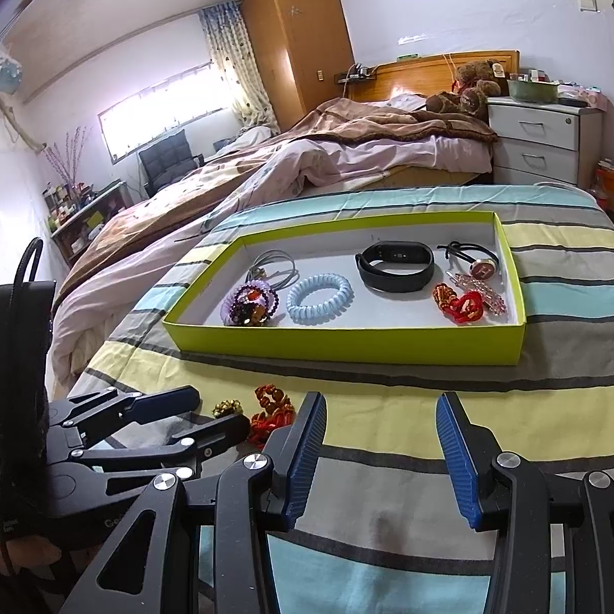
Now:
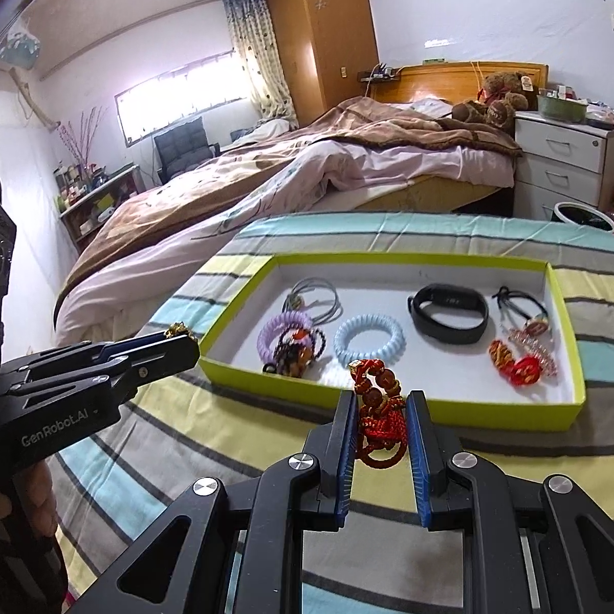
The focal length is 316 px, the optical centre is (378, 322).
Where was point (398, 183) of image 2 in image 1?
[374, 175]
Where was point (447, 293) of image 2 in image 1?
[393, 248]
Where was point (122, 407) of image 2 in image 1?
[104, 387]
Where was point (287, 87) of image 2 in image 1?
[267, 95]
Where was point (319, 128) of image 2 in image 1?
[299, 131]
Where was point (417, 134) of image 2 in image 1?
[392, 127]
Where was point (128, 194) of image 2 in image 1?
[116, 210]
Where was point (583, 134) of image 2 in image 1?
[555, 113]
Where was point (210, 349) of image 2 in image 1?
[178, 318]
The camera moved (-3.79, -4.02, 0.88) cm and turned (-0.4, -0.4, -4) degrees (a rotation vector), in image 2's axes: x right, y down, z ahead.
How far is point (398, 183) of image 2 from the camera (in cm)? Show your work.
In image 1: (374, 175)
Lens distortion: too large to triangulate
Estimated depth ≈ 91.1 cm
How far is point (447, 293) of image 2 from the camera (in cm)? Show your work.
In image 1: (393, 248)
Lens distortion: small
Corrected for the turn = (393, 248) rotated by (0.4, 0.4, 4) degrees = (400, 247)
Parallax in x = 400 - 447 = -47 px
Pixels from centre = 400 - 378 = 22 px
Depth = (focal length * move right - pixels from centre * move ahead) / parallax = (316 * (-3.79) - 22 * 0.88) / (-47) = (-1197.64 - 19.36) / (-47) = -1217 / (-47) = 25.9 cm
